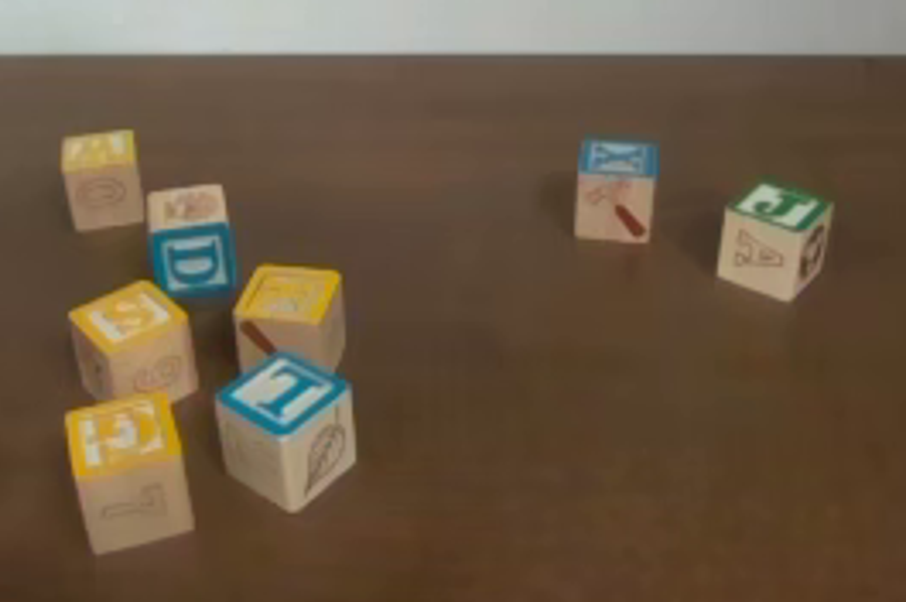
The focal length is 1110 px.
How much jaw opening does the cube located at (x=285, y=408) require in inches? about 1.8 in
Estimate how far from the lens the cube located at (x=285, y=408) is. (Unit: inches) about 12.9 in
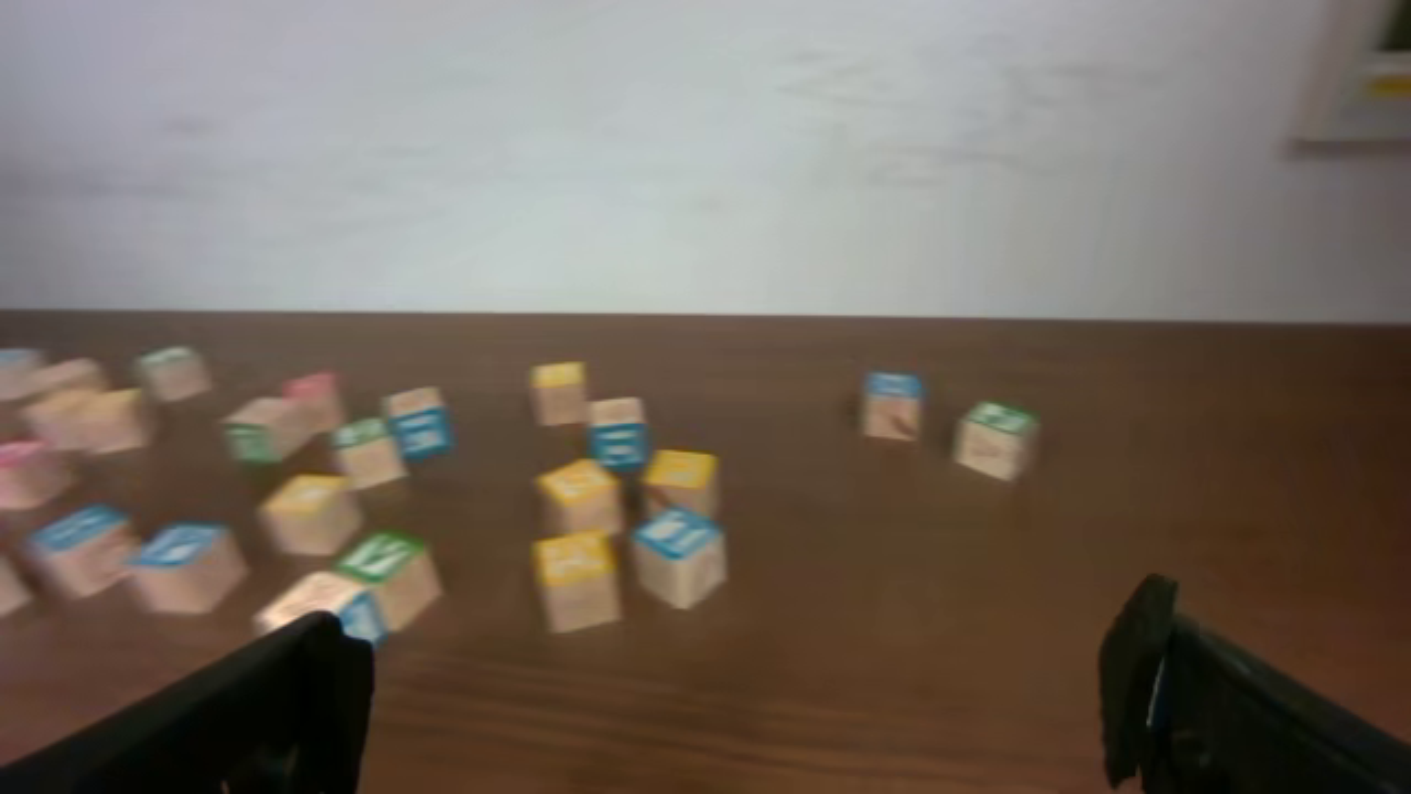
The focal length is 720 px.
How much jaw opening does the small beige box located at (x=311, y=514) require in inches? about 1.8 in
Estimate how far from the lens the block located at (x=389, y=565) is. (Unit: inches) about 12.7 in
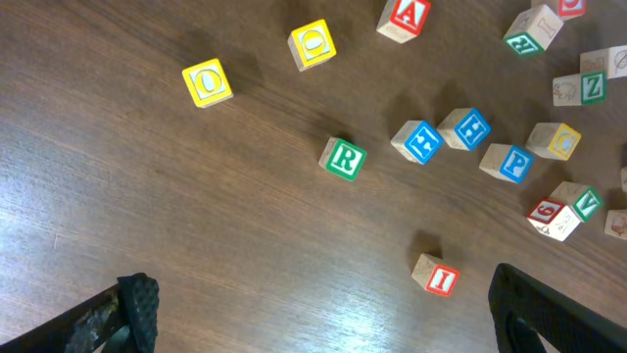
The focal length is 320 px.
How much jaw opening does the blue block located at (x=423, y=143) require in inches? about 1.2 in
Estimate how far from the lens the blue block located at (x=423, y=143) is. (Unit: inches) about 11.7 in
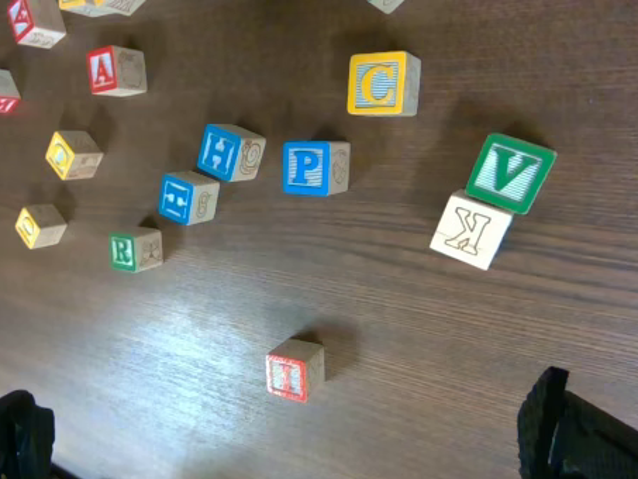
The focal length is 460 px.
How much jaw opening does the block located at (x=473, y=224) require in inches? about 1.2 in
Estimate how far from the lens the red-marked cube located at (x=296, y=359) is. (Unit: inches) about 11.8 in
